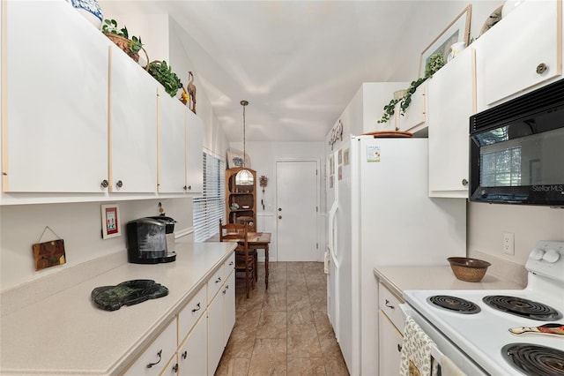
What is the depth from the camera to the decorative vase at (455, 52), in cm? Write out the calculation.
Opposite edges: (446, 59), (465, 43)
Real size across the view ≈ 14.0 cm
Apparent size = √((465 − 446)² + (59 − 43)²) = 25 px
Focal length ≈ 270 px
Depth = focal length × real size / apparent size = 270 × 14.0 / 25 = 151.2 cm
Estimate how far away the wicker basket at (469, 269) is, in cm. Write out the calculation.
Opposite edges: (447, 259), (490, 266)
Real size across the view ≈ 24.3 cm
Apparent size = √((490 − 447)² + (266 − 259)²) = 44 px
Depth = focal length × real size / apparent size = 270 × 24.3 / 44 = 149.1 cm
